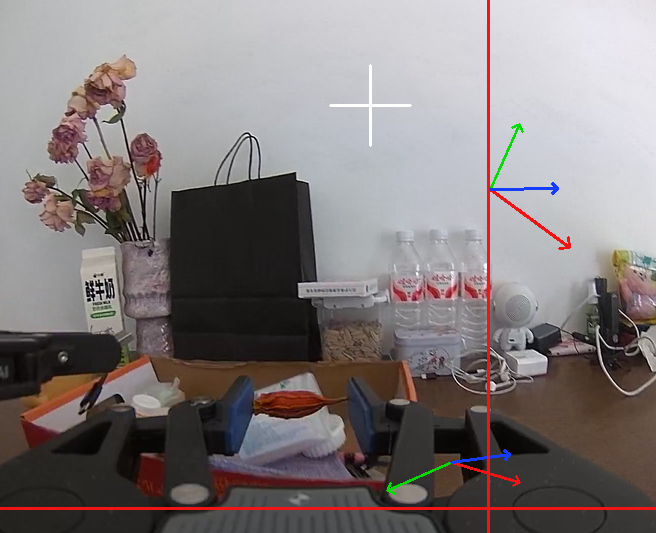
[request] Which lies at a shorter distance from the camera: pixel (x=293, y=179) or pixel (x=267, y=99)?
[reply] pixel (x=293, y=179)
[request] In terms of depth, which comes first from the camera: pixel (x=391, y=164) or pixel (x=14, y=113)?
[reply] pixel (x=391, y=164)
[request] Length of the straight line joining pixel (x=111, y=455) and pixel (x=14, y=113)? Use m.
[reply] 1.405m
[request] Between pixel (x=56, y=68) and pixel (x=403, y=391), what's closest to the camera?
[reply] pixel (x=403, y=391)
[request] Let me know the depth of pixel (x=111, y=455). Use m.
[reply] 0.059m
